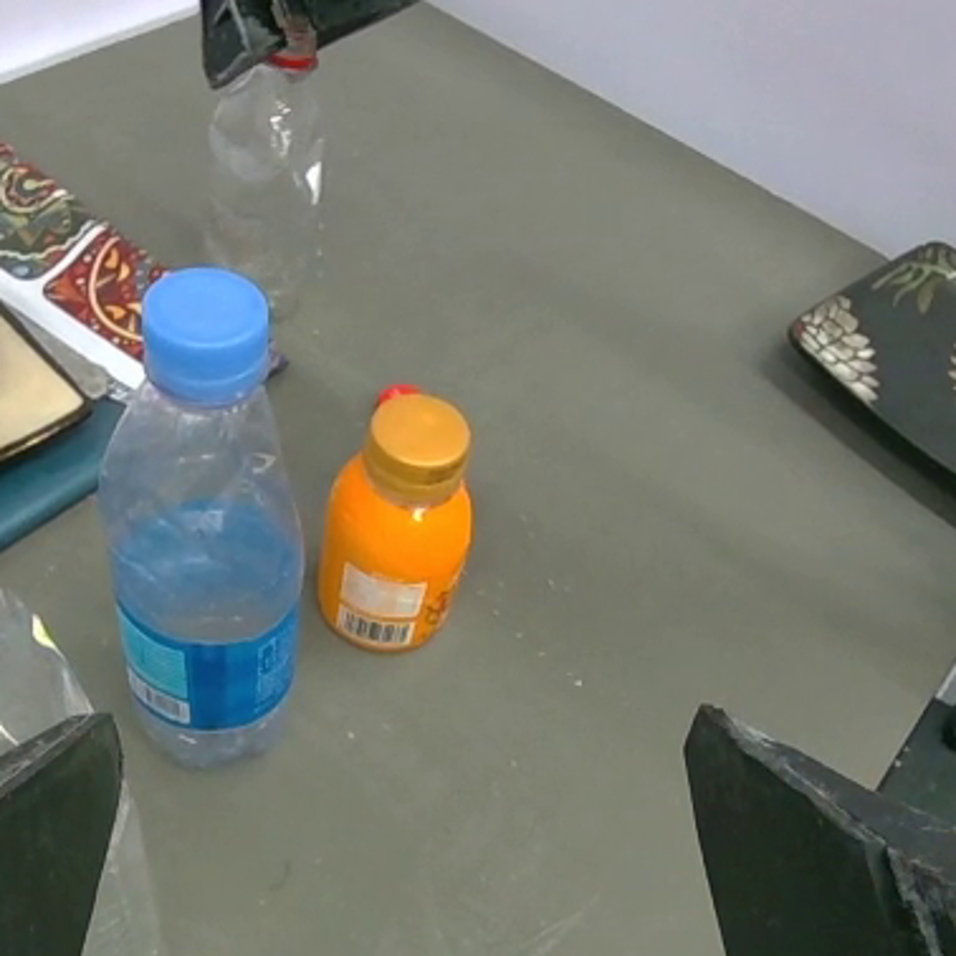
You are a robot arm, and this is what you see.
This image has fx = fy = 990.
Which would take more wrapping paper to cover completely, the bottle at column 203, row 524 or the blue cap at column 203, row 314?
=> the bottle
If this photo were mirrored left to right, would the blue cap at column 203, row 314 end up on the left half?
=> no
